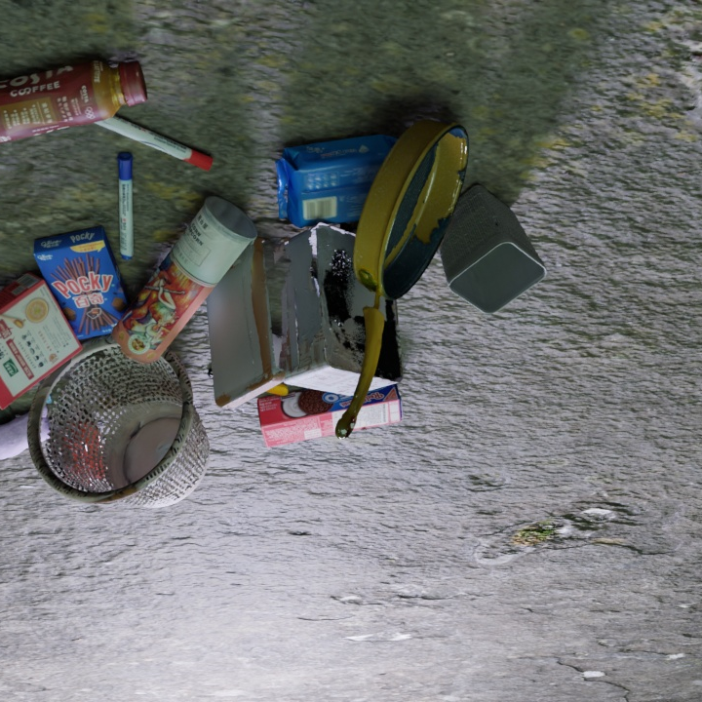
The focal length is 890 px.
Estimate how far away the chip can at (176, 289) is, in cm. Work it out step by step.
Edge pixels: (238, 208), (131, 359)
True size parallel to the image plane ≈ 21.9 cm
Apparent size = √((238 - 131)² + (359 - 208)²) = 185 px
Distance from the camera = focal length × true size / apparent size = 890 × 21.9 / 185 = 105.4 cm
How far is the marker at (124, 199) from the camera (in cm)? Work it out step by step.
Edge pixels: (125, 152), (126, 259)
True size parallel to the image plane ≈ 12.3 cm
Apparent size = √((126 - 125)² + (259 - 152)²) = 107 px
Distance from the camera = focal length × true size / apparent size = 890 × 12.3 / 107 = 102.3 cm
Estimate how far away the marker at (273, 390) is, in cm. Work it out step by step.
Edge pixels: (206, 373), (289, 392)
True size parallel to the image plane ≈ 12.1 cm
Apparent size = √((289 - 206)² + (392 - 373)²) = 85 px
Distance from the camera = focal length × true size / apparent size = 890 × 12.1 / 85 = 126.7 cm
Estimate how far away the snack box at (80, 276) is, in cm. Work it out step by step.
Edge pixels: (65, 233), (100, 336)
True size parallel to the image plane ≈ 13.3 cm
Apparent size = √((100 - 65)² + (336 - 233)²) = 109 px
Distance from the camera = focal length × true size / apparent size = 890 × 13.3 / 109 = 108.6 cm
